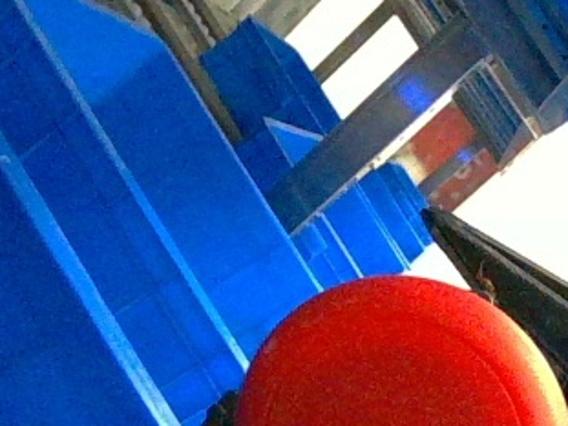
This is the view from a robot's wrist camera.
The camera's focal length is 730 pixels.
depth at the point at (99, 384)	36.2 centimetres
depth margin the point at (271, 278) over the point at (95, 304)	47.1 centimetres
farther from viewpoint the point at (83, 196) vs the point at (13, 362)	the point at (83, 196)
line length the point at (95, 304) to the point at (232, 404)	29.5 centimetres
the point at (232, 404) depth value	8.9 centimetres
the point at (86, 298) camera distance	36.7 centimetres
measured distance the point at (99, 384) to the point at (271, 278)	48.5 centimetres
